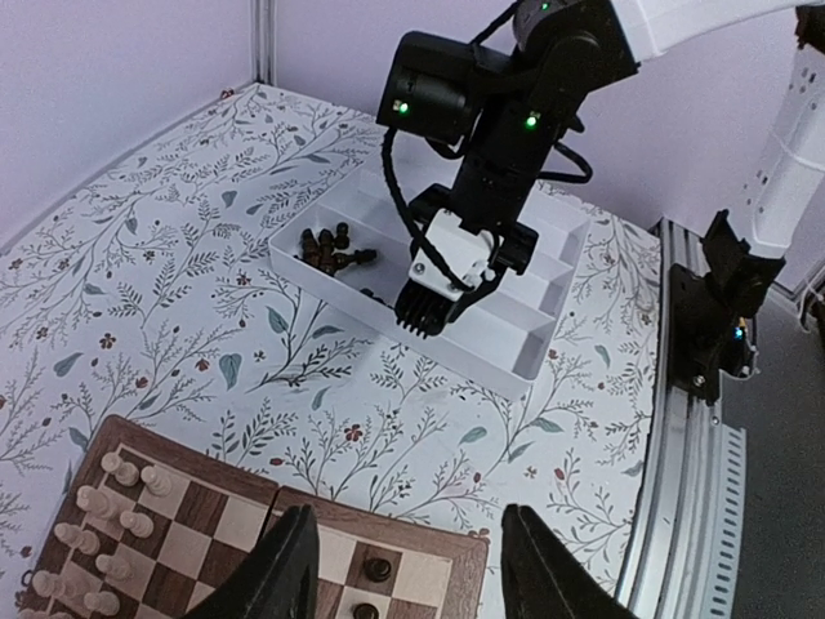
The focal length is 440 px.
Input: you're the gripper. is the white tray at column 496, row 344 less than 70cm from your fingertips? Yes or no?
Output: yes
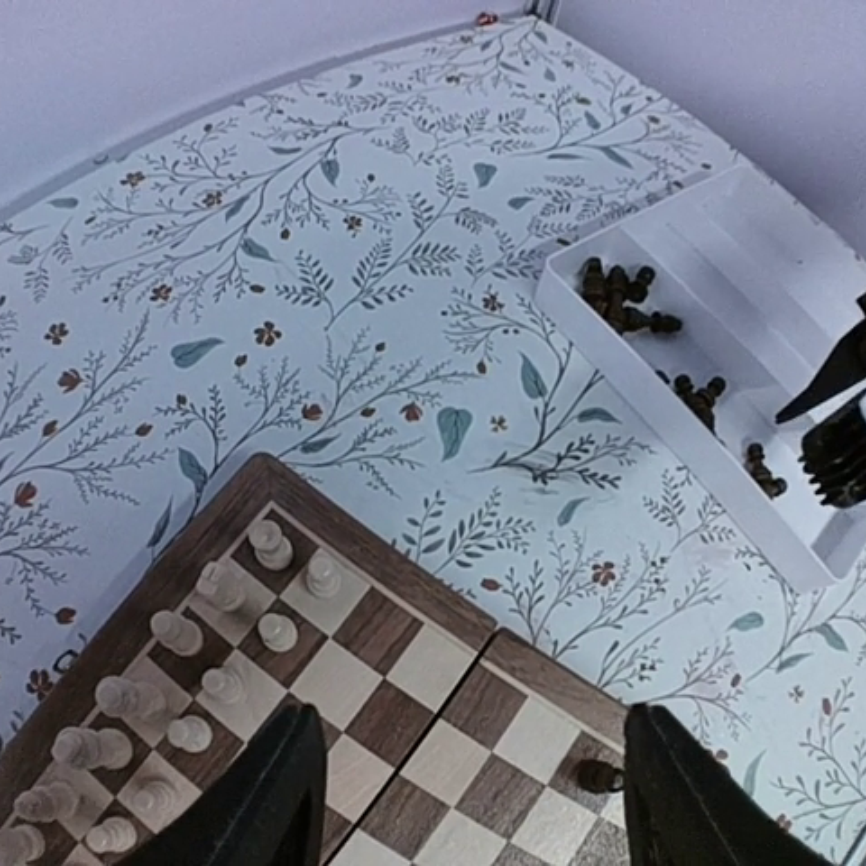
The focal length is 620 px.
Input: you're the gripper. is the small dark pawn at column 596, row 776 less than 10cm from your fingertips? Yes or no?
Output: no
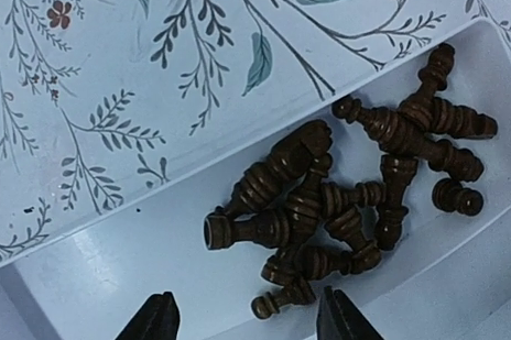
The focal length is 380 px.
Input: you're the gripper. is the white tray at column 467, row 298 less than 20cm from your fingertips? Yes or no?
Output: yes
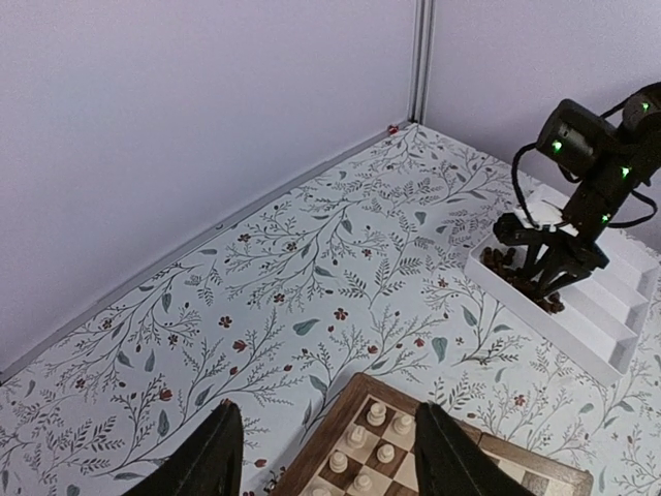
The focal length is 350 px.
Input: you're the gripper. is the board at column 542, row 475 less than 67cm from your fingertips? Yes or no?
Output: yes
